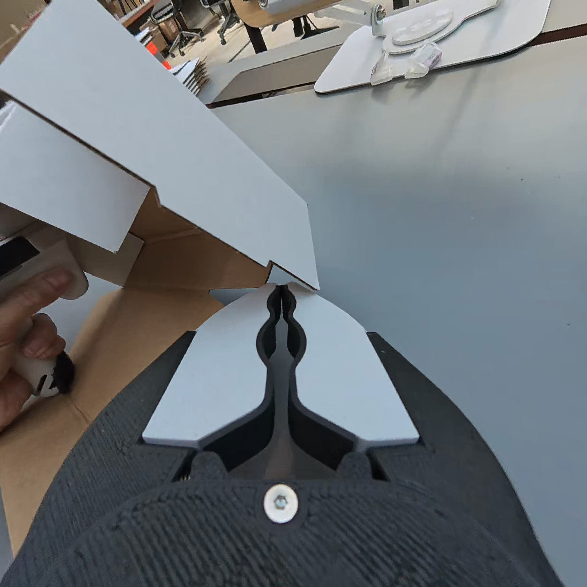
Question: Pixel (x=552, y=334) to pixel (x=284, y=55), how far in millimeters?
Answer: 572mm

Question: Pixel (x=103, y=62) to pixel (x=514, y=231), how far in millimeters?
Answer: 208mm

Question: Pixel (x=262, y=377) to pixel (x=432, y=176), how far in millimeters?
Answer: 218mm

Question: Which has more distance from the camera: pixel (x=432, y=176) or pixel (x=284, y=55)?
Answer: pixel (x=284, y=55)

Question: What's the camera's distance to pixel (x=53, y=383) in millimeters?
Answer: 231mm

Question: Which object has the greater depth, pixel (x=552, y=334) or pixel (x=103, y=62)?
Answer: pixel (x=552, y=334)

